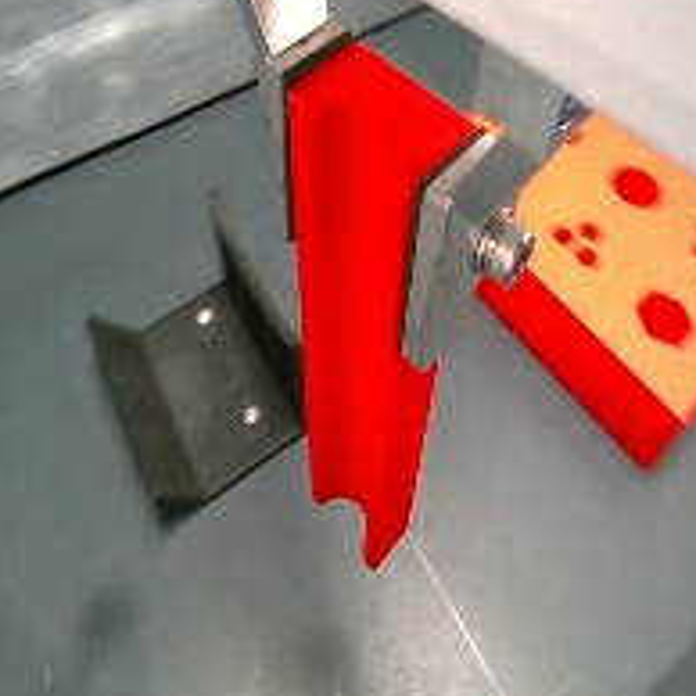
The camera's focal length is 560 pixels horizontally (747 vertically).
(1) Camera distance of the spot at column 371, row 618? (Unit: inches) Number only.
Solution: 12.7
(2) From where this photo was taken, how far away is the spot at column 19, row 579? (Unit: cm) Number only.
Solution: 32.8
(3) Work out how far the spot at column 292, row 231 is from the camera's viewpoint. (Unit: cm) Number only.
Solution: 15.9
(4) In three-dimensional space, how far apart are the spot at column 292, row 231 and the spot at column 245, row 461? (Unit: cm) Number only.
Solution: 22.4
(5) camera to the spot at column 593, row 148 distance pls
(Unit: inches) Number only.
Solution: 17.5
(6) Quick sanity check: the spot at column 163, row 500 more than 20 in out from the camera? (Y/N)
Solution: N
